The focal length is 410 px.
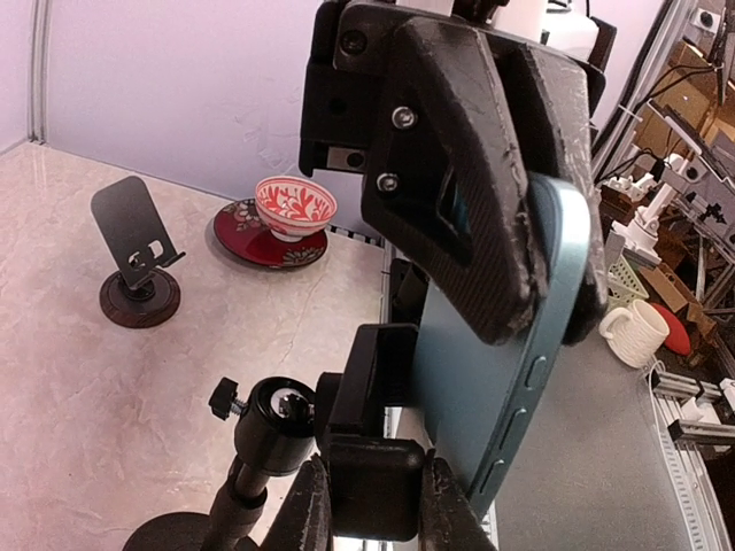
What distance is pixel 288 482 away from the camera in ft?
1.008

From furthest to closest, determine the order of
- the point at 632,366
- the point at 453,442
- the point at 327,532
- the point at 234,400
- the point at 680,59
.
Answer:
the point at 632,366, the point at 680,59, the point at 234,400, the point at 453,442, the point at 327,532

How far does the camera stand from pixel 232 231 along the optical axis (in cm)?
52.6

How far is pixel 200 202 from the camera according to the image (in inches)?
22.42

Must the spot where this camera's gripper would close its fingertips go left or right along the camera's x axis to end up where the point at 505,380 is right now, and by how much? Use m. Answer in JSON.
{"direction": "right", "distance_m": 0.025}

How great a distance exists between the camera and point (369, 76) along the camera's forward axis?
0.357ft

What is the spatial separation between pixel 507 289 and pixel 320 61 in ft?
0.288

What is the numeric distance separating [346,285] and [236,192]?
29.8 centimetres

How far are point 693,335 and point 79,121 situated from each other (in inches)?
134.73

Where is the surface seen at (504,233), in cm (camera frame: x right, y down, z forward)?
(2.3, -0.7, 6.6)

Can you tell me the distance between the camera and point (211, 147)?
0.631 meters

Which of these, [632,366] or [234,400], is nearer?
[234,400]

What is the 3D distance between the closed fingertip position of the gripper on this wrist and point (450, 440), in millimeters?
22

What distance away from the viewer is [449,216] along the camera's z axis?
10.8 cm

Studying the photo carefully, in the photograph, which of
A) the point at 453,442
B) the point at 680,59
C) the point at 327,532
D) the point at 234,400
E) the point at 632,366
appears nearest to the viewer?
the point at 327,532

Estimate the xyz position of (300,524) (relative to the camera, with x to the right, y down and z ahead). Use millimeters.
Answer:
(-12, 43, 61)

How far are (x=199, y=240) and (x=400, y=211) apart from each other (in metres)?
0.458

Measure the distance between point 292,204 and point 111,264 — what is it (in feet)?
0.878

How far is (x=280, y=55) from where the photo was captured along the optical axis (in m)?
0.540

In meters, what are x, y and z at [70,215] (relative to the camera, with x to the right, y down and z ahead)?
(-0.410, -0.083, 0.449)

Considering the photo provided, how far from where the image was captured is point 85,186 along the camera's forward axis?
50.5 cm

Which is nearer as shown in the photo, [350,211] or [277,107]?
[277,107]

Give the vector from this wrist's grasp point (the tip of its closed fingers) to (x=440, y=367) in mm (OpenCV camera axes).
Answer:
(19, -24, 18)

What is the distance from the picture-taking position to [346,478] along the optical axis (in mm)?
80

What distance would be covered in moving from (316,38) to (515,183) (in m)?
0.077

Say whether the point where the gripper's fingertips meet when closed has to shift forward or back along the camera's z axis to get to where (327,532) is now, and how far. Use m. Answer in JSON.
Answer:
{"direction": "back", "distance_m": 0.027}

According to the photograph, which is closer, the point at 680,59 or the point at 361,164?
the point at 361,164
